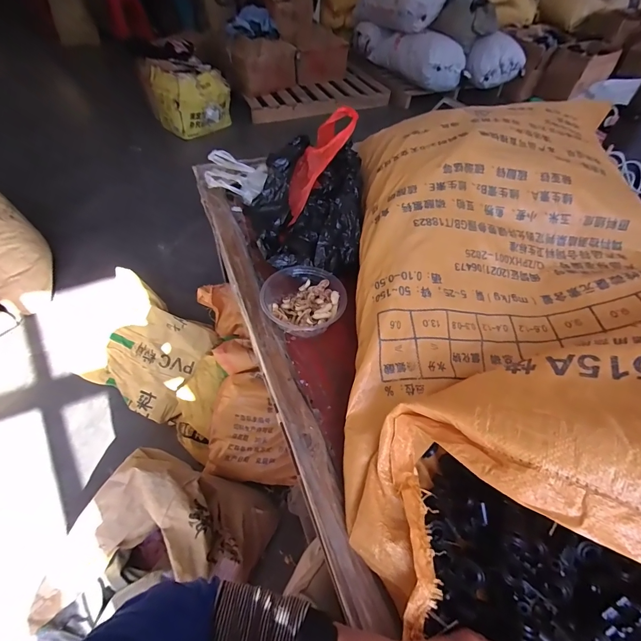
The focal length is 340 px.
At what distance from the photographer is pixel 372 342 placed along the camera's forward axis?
458 millimetres

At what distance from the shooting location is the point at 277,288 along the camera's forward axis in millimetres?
603

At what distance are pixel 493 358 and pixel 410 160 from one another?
0.35 metres

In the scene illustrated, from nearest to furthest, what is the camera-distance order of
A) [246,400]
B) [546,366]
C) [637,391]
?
1. [637,391]
2. [546,366]
3. [246,400]

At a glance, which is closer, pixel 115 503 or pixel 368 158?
pixel 368 158

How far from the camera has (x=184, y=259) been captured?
6.162 feet

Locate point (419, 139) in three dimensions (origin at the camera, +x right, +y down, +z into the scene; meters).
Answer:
(0.175, -0.319, 0.604)

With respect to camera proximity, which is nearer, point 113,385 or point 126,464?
point 126,464

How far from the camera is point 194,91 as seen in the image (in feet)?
7.35

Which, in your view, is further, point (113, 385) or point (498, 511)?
point (113, 385)

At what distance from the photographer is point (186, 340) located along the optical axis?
1097mm

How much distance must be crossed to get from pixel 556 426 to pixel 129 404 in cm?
113.4

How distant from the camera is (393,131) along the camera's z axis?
682 millimetres

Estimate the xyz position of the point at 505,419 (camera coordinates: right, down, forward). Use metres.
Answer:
(0.157, 0.084, 0.290)

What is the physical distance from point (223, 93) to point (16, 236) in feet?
5.62

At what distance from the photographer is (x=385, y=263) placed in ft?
1.67

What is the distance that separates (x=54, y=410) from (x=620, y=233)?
157.4 centimetres

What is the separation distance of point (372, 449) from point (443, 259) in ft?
0.95

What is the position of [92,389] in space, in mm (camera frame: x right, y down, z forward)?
(-803, 244, 1206)

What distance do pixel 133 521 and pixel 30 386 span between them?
777 millimetres

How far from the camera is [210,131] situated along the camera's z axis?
2.49 meters

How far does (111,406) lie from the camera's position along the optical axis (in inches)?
46.55

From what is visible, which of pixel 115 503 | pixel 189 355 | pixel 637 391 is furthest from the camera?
pixel 189 355
